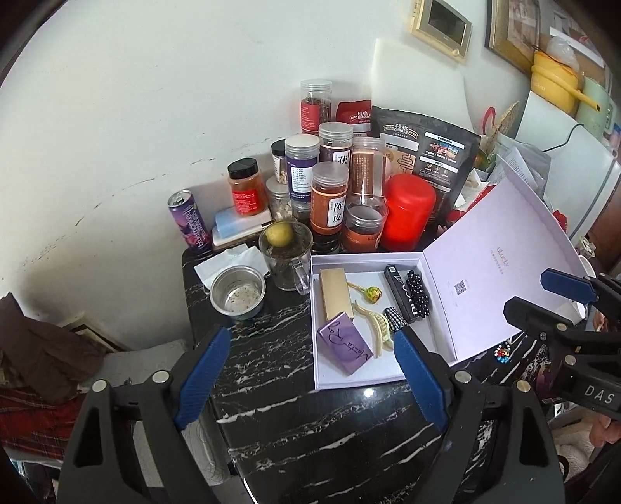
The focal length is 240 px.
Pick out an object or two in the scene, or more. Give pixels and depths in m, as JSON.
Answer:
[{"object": "black tube", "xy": [400, 291], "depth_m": 0.409}, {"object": "purple can", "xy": [189, 221], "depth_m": 0.432}, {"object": "black bead clip", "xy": [419, 293], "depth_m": 0.406}, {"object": "open lavender box", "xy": [351, 382], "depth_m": 0.315}, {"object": "gold box", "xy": [336, 293], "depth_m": 0.397}, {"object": "black pouch", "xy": [427, 151], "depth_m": 0.410}]

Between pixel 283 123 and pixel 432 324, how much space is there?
482mm

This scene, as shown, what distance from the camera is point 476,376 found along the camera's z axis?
32.4cm

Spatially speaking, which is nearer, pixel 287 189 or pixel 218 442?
pixel 287 189

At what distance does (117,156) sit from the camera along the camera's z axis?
0.992 ft

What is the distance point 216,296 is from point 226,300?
0.033m

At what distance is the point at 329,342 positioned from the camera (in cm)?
33.7

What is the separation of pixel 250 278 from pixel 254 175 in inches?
7.62

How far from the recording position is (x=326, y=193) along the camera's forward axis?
0.357 m

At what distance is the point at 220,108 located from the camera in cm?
34.3

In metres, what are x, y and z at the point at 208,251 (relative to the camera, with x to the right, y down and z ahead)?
(-0.231, -0.024, 0.509)

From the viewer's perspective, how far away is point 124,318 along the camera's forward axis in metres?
0.590

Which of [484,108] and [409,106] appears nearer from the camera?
[409,106]

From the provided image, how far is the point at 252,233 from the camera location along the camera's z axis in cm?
50.3

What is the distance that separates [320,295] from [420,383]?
14.03 inches

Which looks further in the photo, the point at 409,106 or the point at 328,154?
the point at 409,106

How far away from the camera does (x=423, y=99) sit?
17.40 inches

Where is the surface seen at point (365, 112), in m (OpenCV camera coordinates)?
(0.123, -0.332, 0.443)
